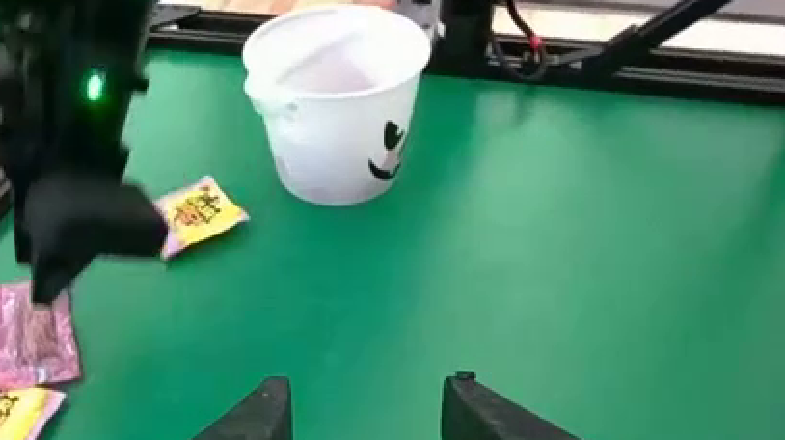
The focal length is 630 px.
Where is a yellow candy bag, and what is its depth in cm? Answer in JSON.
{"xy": [201, 213], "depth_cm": 52.2}
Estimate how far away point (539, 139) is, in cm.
58.4
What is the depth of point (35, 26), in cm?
29.7
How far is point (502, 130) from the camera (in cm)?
59.6
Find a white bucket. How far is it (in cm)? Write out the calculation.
Position in the image: (334, 58)
Opposite edges: (336, 6), (336, 203)
Apparent size = 203 - 6 = 197 px
Real size ≈ 17.1 cm
Depth = focal length · real size / apparent size = 630 · 17.1 / 197 = 54.7 cm
